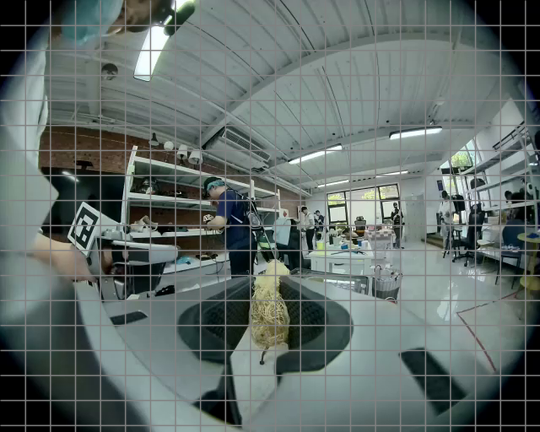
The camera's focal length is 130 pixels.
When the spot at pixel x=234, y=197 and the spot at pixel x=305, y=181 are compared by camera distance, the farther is the spot at pixel x=305, y=181.
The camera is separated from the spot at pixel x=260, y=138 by 2.52 m.
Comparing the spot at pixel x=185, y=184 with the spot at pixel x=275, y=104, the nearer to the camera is the spot at pixel x=275, y=104.
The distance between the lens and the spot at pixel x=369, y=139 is 2.01 m.
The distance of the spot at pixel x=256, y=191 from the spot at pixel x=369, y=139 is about 2.71 m.
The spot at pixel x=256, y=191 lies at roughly 2.84 m from the camera.
